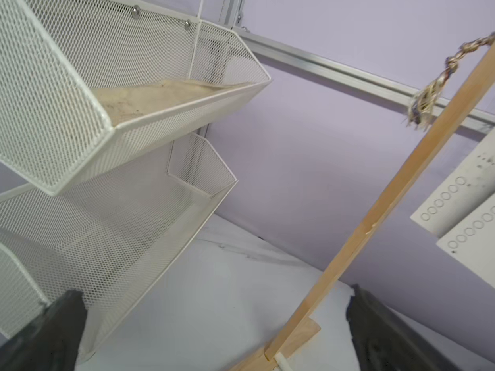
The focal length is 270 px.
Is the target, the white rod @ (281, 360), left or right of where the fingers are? The white rod @ (281, 360)? right.
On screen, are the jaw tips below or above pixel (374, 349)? In the picture, the jaw tips are above pixel (374, 349).
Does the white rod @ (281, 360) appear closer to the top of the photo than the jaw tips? No.
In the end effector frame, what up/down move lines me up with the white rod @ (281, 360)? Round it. 34cm down relative to the gripper axis.
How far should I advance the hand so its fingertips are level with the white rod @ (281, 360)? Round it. Approx. 16cm.
